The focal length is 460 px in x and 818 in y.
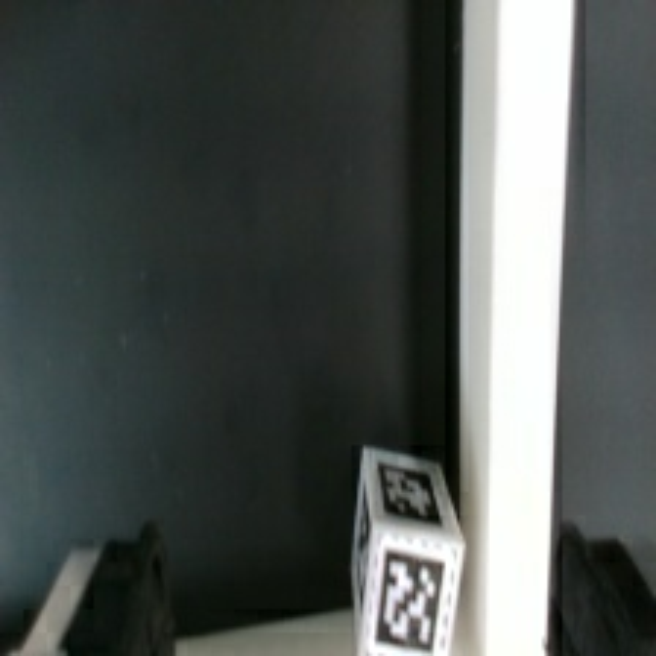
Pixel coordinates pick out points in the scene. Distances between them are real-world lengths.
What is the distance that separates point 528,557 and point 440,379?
4.4 cm

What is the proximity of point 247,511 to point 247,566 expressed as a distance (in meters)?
0.014

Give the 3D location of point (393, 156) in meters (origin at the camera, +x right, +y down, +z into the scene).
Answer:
(0.021, -0.031, 0.155)

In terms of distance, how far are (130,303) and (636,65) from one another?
177 millimetres

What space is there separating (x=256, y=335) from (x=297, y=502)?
0.041 meters

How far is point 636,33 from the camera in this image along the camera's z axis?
0.152 m

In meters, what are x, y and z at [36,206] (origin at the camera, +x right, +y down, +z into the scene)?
(-0.098, -0.022, 0.153)

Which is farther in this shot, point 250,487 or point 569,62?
point 250,487

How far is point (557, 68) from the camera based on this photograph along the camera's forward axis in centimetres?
12.5

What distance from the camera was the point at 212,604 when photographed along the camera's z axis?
0.600 feet

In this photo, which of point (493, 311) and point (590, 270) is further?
point (590, 270)

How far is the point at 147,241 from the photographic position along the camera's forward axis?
0.157 m

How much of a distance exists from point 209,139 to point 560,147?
0.349 ft

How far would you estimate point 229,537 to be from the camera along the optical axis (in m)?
0.178

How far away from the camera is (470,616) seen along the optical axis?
16.7cm

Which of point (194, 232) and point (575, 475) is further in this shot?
point (575, 475)

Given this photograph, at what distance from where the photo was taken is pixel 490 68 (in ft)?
0.423

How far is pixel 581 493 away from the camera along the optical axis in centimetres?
18.1

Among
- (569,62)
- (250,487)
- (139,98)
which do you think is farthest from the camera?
(250,487)

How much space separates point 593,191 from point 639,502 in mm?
76

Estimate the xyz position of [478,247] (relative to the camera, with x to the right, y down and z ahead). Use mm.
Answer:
(46, -13, 144)

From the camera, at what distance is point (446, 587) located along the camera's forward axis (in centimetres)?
15.2

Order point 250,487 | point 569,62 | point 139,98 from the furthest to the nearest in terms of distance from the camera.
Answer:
point 250,487, point 139,98, point 569,62
